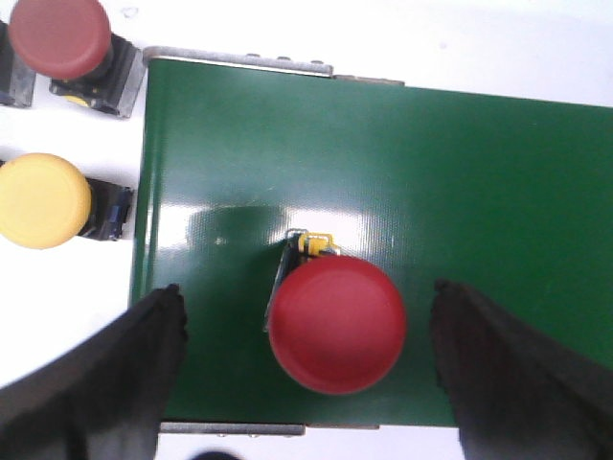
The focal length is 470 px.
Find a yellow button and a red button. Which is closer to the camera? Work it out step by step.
Yellow button: at (45, 194), depth ≈ 18.6 cm
Red button: at (337, 328), depth ≈ 13.4 cm
Comparison: 13.4 < 18.6
Closer to the camera: red button
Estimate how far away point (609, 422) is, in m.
0.060
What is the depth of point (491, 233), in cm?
21.4
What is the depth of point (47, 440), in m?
0.064
